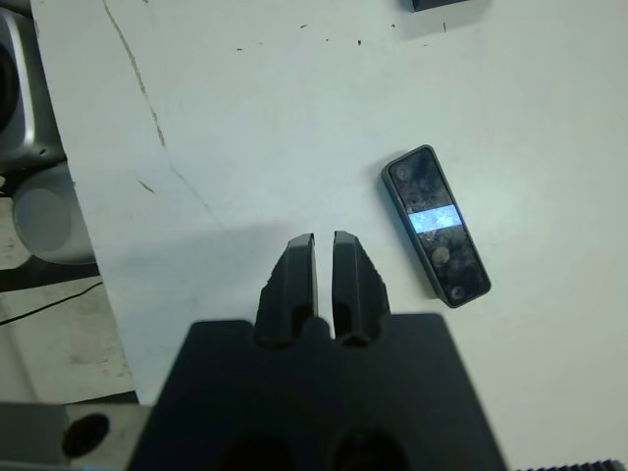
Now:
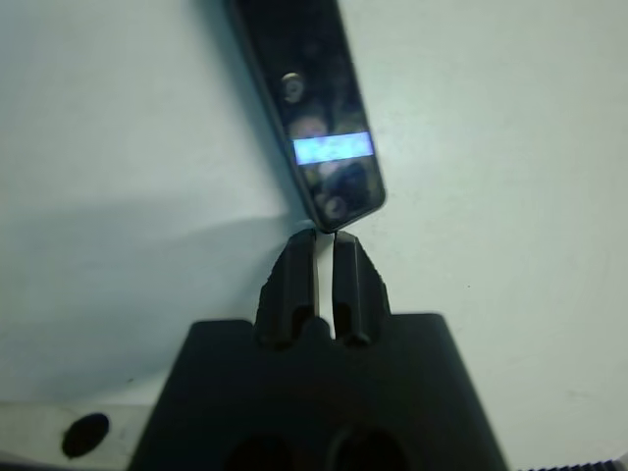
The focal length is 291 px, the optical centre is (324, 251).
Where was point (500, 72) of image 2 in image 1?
[535, 203]
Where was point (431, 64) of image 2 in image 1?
[488, 207]
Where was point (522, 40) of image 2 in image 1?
[546, 185]
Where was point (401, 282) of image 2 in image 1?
[490, 333]
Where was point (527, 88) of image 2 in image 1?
[556, 208]
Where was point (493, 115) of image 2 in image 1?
[535, 226]
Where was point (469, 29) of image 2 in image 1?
[509, 187]
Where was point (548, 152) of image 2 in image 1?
[585, 242]
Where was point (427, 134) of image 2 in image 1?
[492, 242]
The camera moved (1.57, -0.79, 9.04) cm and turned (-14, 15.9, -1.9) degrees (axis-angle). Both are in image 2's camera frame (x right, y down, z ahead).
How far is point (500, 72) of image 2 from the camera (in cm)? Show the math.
Match in image 1: (535, 203)
Lens distortion: small
Without the rotation = (535, 203) rotated by (14, -15.9, 1.9) degrees = (441, 143)
Shift in y = 143 - 72 = 71 px
Pixels from centre = 143 - 251 = -108 px
Depth = (focal length · move down - pixels from centre · move ahead) / shift = (291 · (-0.79) - (-108) · 9.04) / 71 = (-229.89 - (-976.32)) / 71 = 746.43 / 71 = 10.5 cm
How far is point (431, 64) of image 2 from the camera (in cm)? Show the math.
Match in image 1: (488, 207)
Lens distortion: small
Without the rotation = (488, 207) rotated by (14, -15.9, 1.9) degrees = (403, 143)
Shift in y = 143 - 64 = 79 px
Pixels from centre = 143 - 251 = -108 px
Depth = (focal length · move down - pixels from centre · move ahead) / shift = (291 · (-0.79) - (-108) · 9.04) / 79 = (-229.89 - (-976.32)) / 79 = 746.43 / 79 = 9.4 cm
